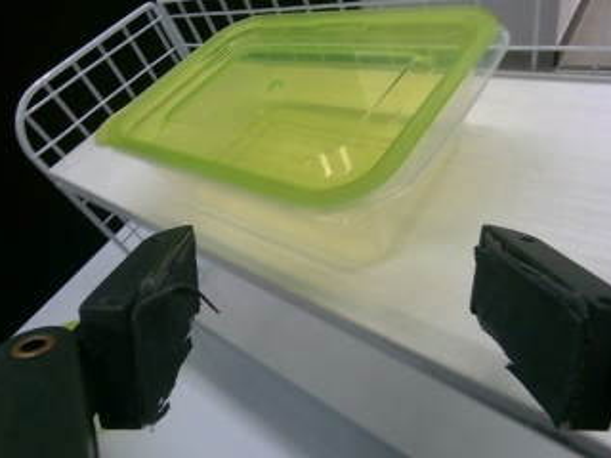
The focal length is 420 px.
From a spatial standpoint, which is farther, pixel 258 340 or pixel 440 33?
pixel 258 340

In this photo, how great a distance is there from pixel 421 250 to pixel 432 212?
19mm

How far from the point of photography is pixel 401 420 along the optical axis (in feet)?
0.948

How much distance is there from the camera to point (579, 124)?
0.167m

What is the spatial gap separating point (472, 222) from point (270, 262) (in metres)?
0.080

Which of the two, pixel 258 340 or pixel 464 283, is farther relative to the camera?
pixel 258 340

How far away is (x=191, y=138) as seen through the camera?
7.80 inches

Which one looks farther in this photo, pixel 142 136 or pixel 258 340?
pixel 258 340

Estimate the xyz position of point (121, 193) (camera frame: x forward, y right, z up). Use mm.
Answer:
(246, -110, 21)

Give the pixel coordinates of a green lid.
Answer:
[308,115]

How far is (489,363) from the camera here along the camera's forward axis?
4.71 inches

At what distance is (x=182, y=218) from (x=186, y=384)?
234mm

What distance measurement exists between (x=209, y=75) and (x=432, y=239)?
5.57 inches

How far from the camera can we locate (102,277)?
52.1 cm

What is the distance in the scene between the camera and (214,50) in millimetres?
221

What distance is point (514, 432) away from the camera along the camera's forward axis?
26.3 cm

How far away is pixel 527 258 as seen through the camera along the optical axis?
0.082 m

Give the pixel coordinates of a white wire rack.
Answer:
(77, 73)

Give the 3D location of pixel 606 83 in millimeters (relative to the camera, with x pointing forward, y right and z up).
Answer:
(177, 128, 62)
